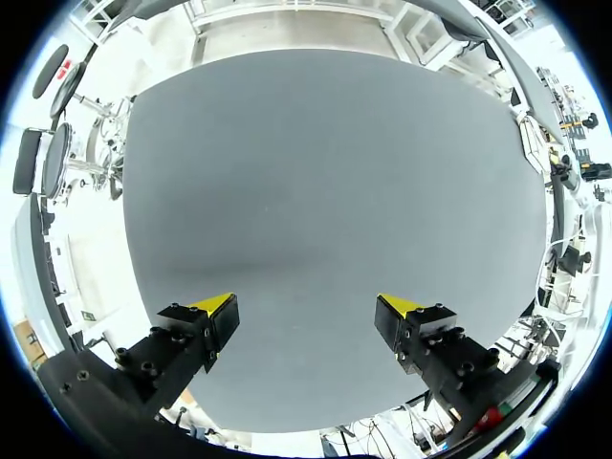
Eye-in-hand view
Input: What is the distance between the camera and the bare table at column 316, row 171? Reply in plain English.
Output: The camera is 0.24 m from the bare table at column 316, row 171.
Input: What's the depth of the point at column 298, row 75 in this frame? Reply in plain English.
Output: The point at column 298, row 75 sits about 0.23 m away.
Input: Find the depth of the point at column 306, row 63. Reply in plain English.
Output: I'd say 0.23 m.
Input: How far away does the point at column 275, row 144 sit from the point where this was shot? Reply in plain English.
Output: That's 0.23 m.
Input: Give me the direct distance from the bare table at column 316, row 171 to the point at column 306, row 63. Reply in plain English.
Output: The distance is about 0.18 m.
Input: Work out how far the point at column 275, row 67 is from the point at column 298, row 75. Reply in plain English.
Output: My estimate is 0.04 m.
